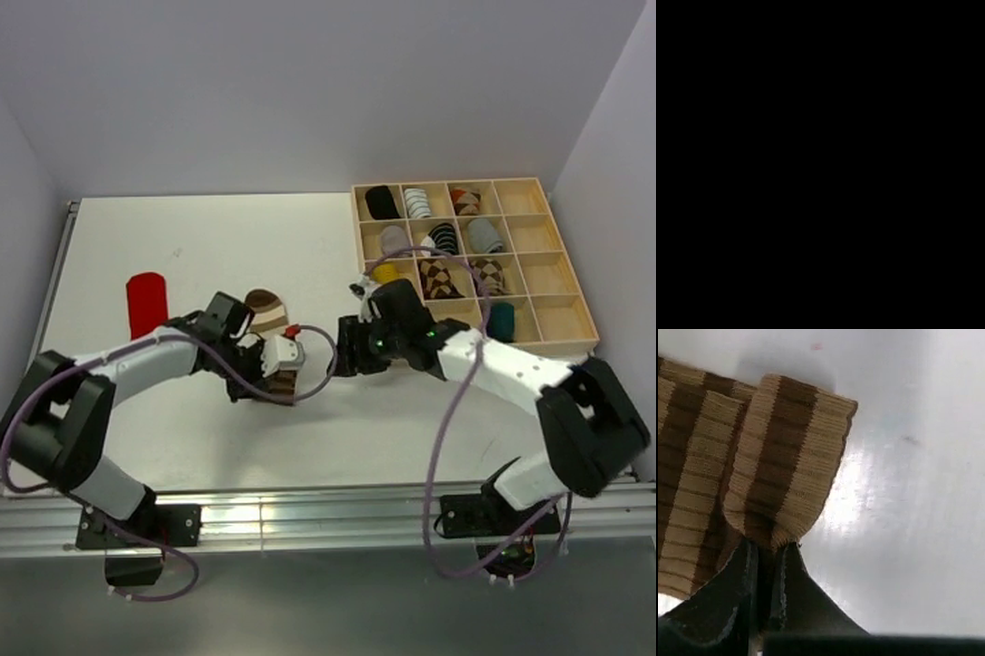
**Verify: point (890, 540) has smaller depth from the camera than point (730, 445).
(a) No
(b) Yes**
(a)

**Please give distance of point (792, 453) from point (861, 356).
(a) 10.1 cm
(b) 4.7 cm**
(b)

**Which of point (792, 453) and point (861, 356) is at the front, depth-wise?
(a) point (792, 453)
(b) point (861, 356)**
(a)

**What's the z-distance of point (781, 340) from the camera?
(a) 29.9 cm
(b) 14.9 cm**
(b)

